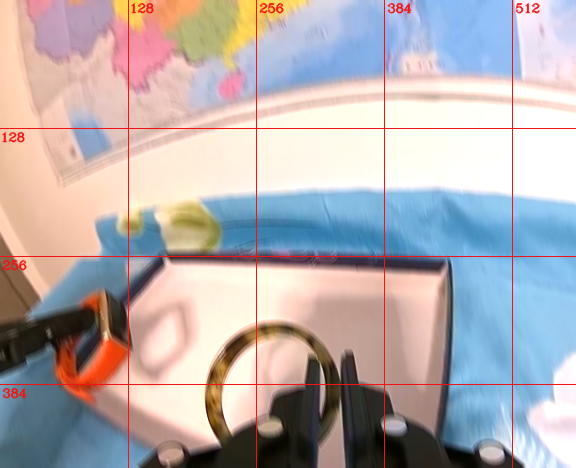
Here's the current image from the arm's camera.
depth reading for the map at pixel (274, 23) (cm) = 25.6
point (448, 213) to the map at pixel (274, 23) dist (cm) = 24.5
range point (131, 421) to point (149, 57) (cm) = 38.8
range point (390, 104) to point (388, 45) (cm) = 5.6
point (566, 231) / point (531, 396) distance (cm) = 17.5
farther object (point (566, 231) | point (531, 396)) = point (566, 231)
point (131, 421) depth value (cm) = 19.5
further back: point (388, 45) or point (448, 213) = point (448, 213)
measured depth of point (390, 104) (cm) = 26.0
